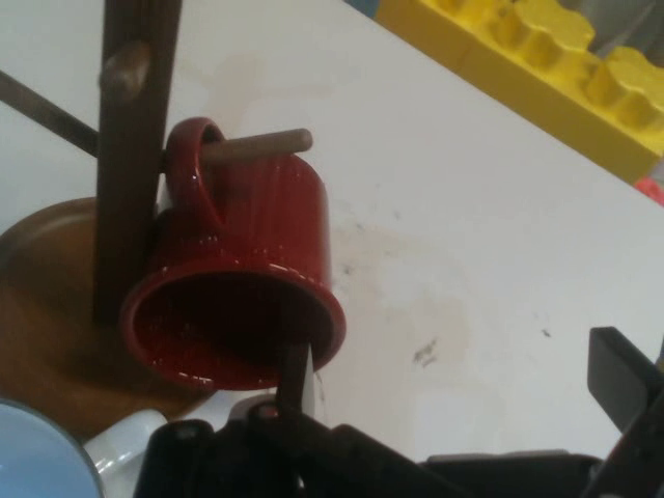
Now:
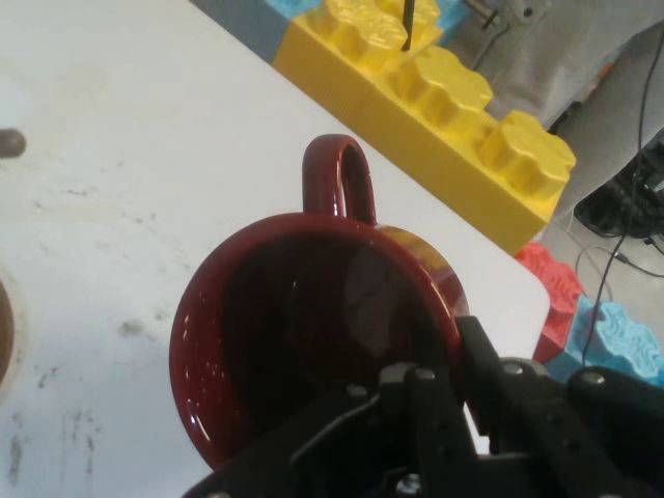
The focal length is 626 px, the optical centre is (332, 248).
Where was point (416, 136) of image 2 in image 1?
[520, 82]
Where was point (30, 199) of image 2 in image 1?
hidden
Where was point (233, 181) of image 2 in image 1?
[381, 145]
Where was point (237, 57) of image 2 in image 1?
[361, 27]
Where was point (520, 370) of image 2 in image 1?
on the gripper
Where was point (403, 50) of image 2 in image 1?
out of view
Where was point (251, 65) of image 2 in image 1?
[375, 34]
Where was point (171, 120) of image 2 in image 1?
[319, 95]
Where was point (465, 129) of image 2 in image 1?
[569, 70]
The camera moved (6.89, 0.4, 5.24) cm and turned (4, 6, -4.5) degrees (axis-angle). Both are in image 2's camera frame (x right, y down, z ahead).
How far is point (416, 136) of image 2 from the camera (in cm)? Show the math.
In image 1: (520, 82)
Lens distortion: small
Without the rotation = (520, 82) rotated by (-4, -6, 4.5) degrees = (458, 144)
Shift in x = 458 - 416 = 42 px
Pixels from centre = 458 - 332 = 126 px
Depth = (focal length × move right - pixels from centre × move ahead) / shift = (626 × 6.89 - 126 × 5.24) / 42 = (4313.14 - 660.24) / 42 = 3652.9 / 42 = 87.0 cm
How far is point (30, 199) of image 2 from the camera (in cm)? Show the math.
In image 1: hidden, so can't triangulate
Depth ≈ 40.0 cm
